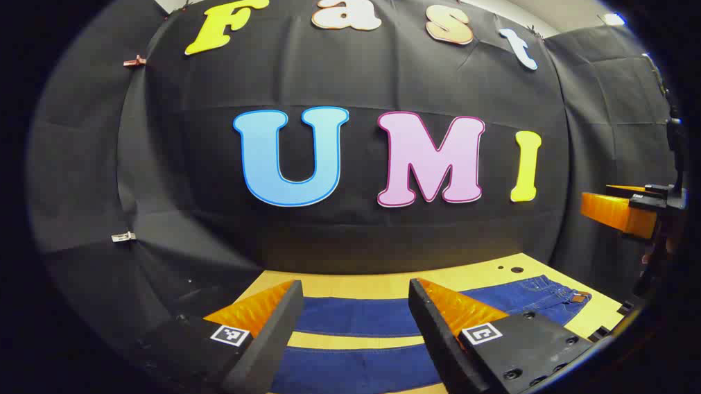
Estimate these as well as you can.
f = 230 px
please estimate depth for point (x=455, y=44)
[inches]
22.7 inches
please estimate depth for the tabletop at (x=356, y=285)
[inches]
27.8 inches
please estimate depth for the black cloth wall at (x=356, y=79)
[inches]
23.2 inches
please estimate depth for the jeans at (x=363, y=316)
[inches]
20.8 inches
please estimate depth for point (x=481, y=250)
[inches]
29.8 inches
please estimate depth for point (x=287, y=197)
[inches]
25.0 inches
